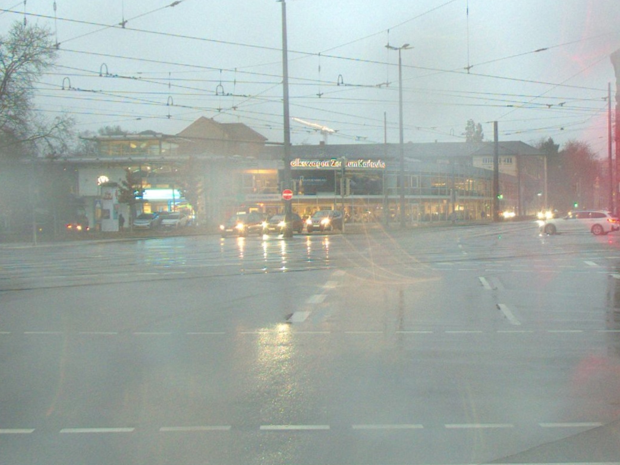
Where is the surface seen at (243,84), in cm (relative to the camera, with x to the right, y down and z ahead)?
(-389, -825, 5673)

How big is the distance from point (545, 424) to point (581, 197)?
5792 centimetres

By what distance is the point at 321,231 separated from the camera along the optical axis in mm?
57312

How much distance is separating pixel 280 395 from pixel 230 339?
3954mm

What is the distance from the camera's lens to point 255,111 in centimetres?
5665

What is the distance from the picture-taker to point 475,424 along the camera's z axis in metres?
7.11

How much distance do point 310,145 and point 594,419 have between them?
50542mm

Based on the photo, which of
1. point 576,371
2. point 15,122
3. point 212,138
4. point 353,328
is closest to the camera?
point 576,371

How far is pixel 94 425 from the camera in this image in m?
7.23

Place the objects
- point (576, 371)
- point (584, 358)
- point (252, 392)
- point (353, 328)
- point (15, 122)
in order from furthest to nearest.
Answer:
point (15, 122)
point (353, 328)
point (584, 358)
point (576, 371)
point (252, 392)

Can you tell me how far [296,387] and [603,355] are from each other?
380cm

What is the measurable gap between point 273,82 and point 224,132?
13.1 feet

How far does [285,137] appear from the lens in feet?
187

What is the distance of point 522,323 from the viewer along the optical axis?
541 inches

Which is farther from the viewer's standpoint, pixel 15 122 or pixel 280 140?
pixel 15 122

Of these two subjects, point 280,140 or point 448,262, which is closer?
point 448,262

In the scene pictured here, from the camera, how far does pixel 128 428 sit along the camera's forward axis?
7.01 meters

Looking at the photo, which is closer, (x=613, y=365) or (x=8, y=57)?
(x=613, y=365)

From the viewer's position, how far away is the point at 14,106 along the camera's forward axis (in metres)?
76.6

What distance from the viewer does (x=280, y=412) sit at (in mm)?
7454

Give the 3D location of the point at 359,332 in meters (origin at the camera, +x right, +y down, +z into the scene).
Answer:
(0.67, 1.27, 12.84)

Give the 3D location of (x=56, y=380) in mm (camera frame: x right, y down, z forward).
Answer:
(-2330, 1301, 9113)

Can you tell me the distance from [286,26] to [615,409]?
51.5 metres
